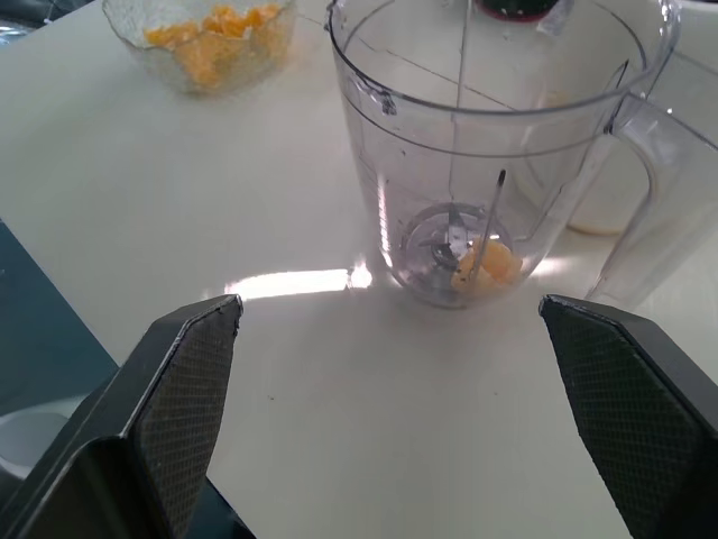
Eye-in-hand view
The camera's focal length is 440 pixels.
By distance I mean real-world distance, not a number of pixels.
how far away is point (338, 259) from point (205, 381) 26.0 cm
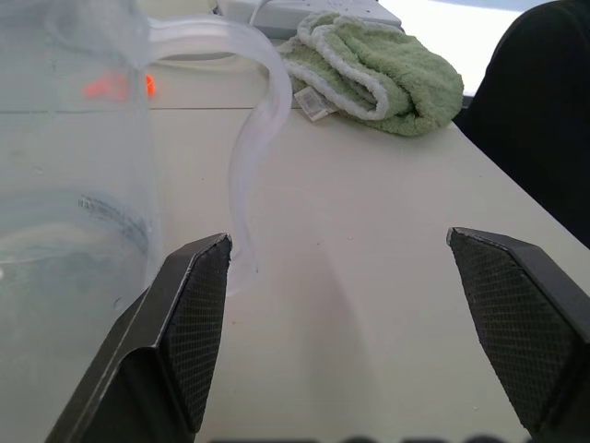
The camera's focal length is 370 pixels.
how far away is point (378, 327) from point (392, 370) 1.8 cm
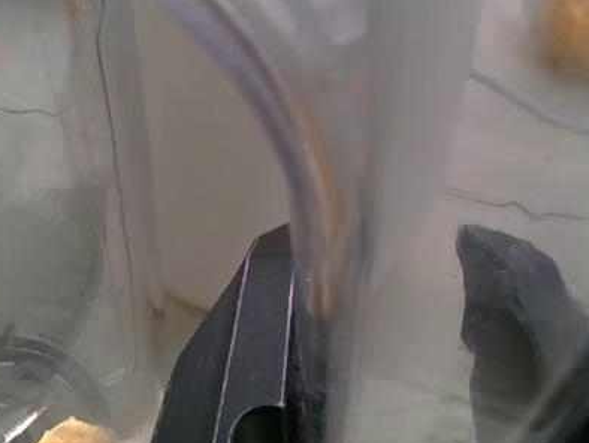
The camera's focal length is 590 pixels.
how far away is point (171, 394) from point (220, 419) 0.6 cm
